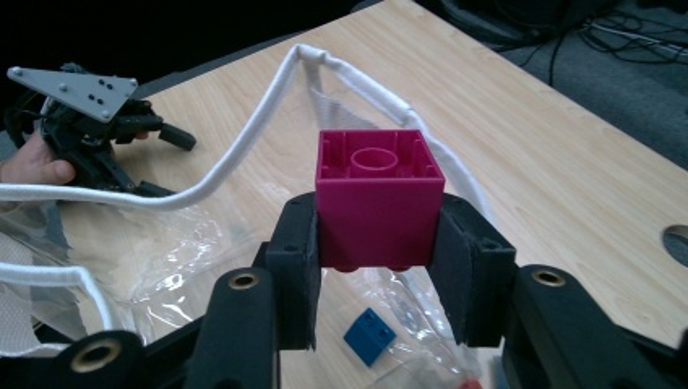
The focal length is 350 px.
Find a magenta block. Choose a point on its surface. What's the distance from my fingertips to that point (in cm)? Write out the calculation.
Where the fingertips would meet: pixel (371, 215), depth ≈ 11.2 cm
Magenta block: pixel (382, 201), depth ≈ 9.0 cm
Ahead = object depth - fingertip depth = 9.0 - 11.2 = -2.2 cm
Right of the fingertips ≈ 0.1 cm
Down from the fingertips ≈ -0.5 cm
Straight-line distance = sqrt(ahead^2 + right^2 + down^2) = sqrt((-2.2)^2 + 0.1^2 + (-0.5)^2) = 2.3 cm
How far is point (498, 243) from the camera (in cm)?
7.3
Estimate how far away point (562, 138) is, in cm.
41.5
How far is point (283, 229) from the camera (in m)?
0.082
